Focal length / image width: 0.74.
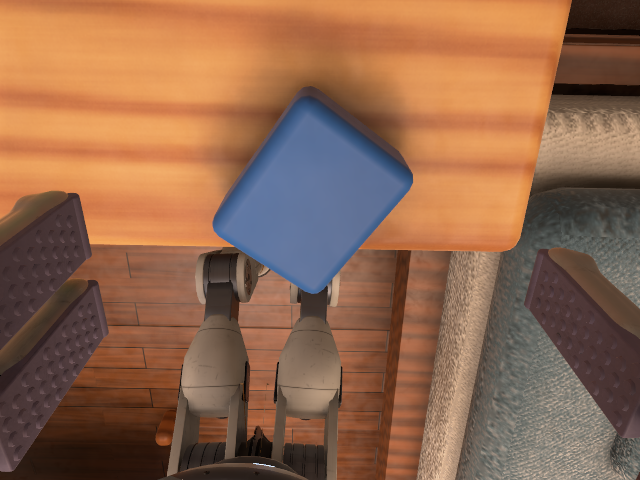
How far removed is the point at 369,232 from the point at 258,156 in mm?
85

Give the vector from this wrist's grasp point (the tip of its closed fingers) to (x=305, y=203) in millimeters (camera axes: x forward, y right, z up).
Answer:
(164, -7, 31)

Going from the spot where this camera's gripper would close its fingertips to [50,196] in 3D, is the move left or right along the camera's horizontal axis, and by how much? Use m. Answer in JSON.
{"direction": "left", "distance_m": 0.064}

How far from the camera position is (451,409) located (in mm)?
939

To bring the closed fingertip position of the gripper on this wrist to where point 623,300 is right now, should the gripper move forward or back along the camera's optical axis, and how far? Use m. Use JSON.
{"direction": "back", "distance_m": 0.026}

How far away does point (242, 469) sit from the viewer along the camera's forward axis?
0.508 meters

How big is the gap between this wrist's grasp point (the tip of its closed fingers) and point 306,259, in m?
0.180

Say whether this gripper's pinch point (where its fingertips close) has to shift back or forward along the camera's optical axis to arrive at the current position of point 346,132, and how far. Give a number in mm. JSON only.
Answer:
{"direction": "forward", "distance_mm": 147}

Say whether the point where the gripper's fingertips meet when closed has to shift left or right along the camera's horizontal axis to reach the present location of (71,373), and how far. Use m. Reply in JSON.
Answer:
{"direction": "left", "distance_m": 0.062}

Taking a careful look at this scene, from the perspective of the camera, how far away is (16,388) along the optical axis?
0.325 ft

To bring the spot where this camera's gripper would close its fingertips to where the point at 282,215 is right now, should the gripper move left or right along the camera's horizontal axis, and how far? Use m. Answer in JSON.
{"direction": "left", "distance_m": 0.022}

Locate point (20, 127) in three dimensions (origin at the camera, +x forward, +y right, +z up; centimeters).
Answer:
(33.6, -21.2, 8.0)

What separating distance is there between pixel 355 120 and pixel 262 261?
11.1cm

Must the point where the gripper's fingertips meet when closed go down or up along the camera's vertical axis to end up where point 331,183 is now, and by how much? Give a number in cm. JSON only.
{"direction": "up", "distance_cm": 4.3}

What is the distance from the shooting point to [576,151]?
68.8 cm

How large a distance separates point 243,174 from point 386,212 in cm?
9.3

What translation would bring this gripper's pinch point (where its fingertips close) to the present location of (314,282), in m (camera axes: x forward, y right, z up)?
(0.188, -0.002, -0.020)

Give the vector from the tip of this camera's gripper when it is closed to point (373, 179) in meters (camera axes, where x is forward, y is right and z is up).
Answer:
(0.157, 0.034, 0.046)

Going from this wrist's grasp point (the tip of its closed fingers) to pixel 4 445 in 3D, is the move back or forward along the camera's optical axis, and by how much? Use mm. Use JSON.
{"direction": "back", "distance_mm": 37}

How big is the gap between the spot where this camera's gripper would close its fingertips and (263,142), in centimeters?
19.9
